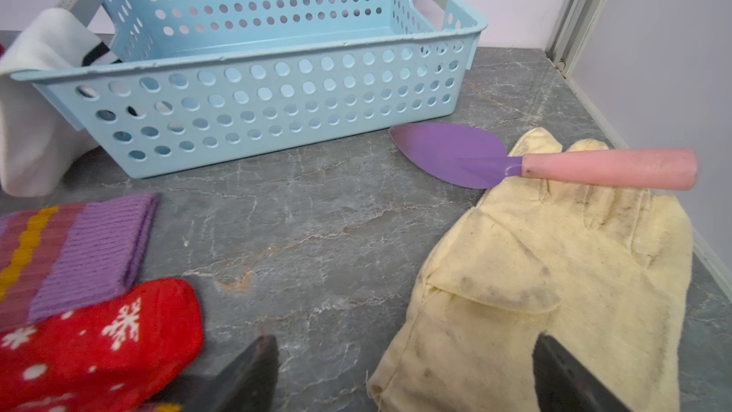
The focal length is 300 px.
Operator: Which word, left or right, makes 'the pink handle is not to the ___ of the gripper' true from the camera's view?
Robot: Left.
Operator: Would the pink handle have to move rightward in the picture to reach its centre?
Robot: No.
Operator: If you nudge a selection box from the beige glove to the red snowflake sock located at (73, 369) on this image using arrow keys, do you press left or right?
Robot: Left.
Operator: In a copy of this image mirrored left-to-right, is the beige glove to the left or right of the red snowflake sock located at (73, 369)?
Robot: Left.
